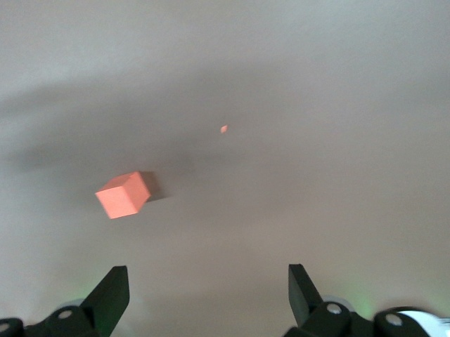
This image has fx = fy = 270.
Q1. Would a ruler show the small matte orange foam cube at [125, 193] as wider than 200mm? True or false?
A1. false

